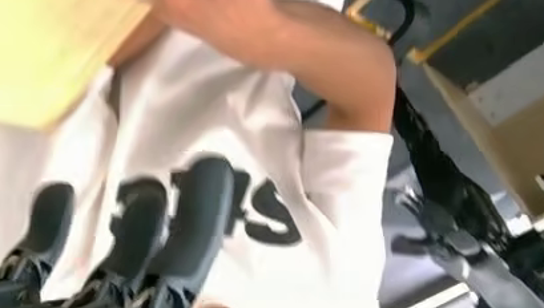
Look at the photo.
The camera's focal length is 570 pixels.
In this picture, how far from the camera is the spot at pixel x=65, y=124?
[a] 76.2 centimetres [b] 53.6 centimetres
[b]
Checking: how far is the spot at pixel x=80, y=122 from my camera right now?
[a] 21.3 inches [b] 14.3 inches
[a]
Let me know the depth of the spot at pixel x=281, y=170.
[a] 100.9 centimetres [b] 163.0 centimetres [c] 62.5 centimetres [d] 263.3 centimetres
[c]
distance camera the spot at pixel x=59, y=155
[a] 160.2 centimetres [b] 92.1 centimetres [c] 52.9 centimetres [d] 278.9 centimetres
[c]
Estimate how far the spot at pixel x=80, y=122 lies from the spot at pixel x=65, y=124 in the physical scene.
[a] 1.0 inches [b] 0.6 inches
[b]
